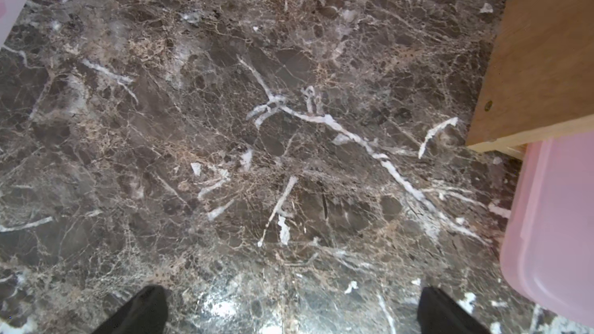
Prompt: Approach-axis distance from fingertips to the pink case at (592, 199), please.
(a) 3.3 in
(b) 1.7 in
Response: a

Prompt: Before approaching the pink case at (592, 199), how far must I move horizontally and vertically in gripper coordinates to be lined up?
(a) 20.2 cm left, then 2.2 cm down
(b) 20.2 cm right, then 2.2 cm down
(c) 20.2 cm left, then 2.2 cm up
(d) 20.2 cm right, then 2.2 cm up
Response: b

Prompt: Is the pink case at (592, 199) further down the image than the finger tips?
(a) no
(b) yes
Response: a

